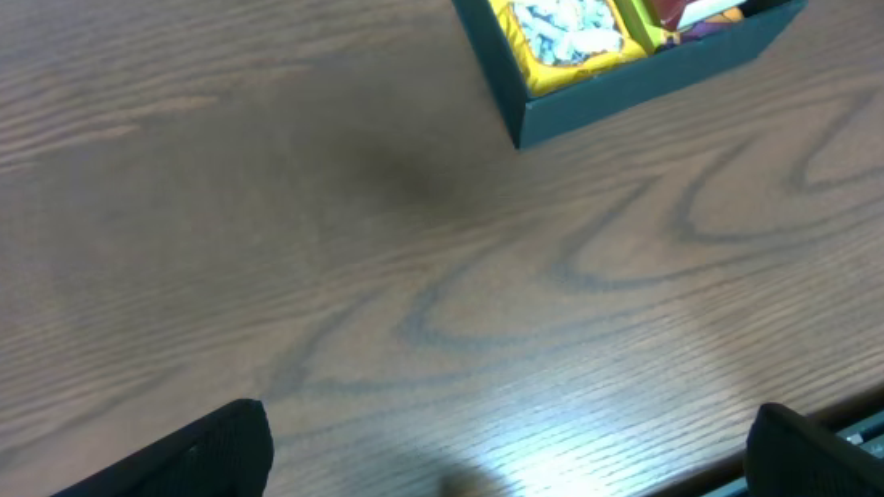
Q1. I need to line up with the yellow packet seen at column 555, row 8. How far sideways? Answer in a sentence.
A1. Taken left-right from the claw, the yellow packet seen at column 555, row 8 is located 36 millimeters to the right.

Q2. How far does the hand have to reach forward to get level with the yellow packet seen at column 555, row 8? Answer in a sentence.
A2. The axial distance from the jaws to the yellow packet seen at column 555, row 8 is 339 millimeters.

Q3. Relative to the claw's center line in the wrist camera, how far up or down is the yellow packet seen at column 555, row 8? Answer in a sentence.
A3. Measured in the wrist cam image, the yellow packet seen at column 555, row 8's vertical distance from the end effector's aim line is 61 millimeters up.

